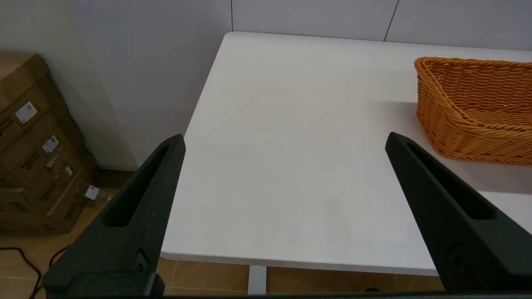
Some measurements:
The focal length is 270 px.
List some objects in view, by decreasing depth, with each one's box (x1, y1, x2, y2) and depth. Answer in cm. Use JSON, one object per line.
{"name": "brown cardboard box", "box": [0, 168, 92, 233], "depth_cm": 95.2}
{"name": "brown cardboard box", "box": [0, 115, 83, 187], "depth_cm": 91.1}
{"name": "brown cardboard box", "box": [0, 148, 89, 215], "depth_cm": 84.1}
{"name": "brown cardboard box", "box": [0, 101, 68, 159], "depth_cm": 78.0}
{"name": "brown cardboard box", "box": [0, 76, 62, 148], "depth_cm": 73.9}
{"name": "brown cardboard box", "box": [0, 51, 48, 111], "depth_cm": 71.4}
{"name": "brown wicker basket", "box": [414, 57, 532, 166], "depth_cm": 47.6}

